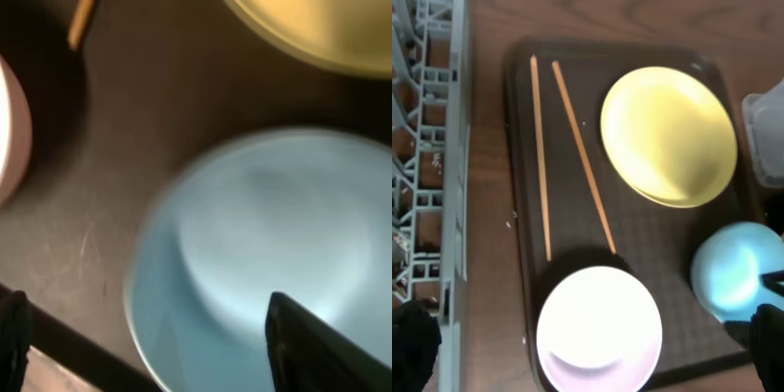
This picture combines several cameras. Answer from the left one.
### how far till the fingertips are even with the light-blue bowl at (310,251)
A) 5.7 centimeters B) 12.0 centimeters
A

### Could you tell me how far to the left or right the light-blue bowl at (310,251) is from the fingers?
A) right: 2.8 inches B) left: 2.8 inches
A

